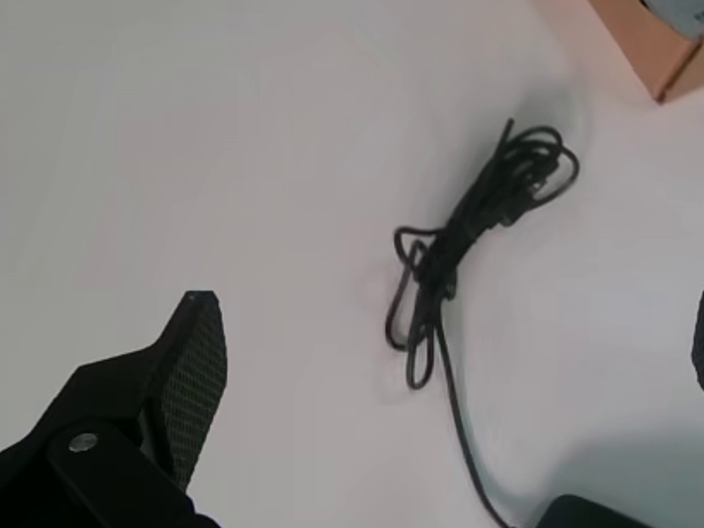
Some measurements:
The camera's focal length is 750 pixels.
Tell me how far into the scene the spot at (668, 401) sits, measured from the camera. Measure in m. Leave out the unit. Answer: 0.317
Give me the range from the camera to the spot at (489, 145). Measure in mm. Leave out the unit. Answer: 361
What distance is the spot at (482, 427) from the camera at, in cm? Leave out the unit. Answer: 31.7
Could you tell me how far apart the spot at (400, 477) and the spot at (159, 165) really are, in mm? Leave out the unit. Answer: 183
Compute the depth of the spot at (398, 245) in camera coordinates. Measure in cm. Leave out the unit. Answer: 34.3
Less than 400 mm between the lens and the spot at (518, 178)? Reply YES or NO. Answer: YES.
